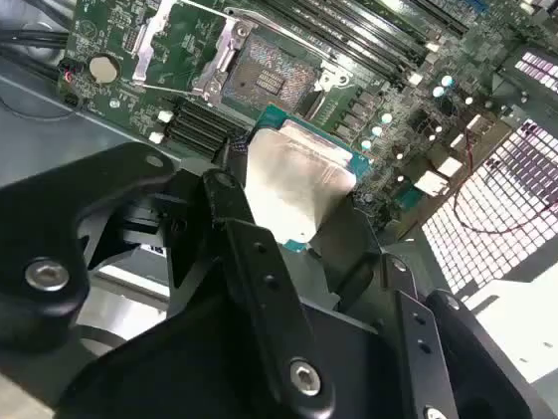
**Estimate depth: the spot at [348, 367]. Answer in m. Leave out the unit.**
0.077

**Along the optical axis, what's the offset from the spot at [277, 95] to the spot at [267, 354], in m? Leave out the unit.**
-0.236

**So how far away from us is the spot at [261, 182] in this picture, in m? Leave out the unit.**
0.146

